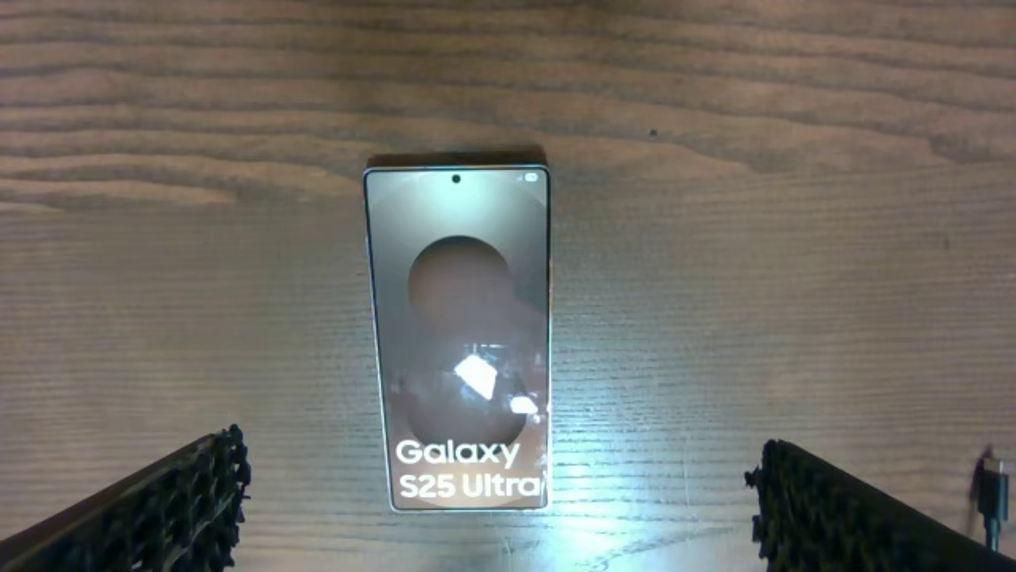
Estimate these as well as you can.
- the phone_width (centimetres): 8
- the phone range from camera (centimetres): 21
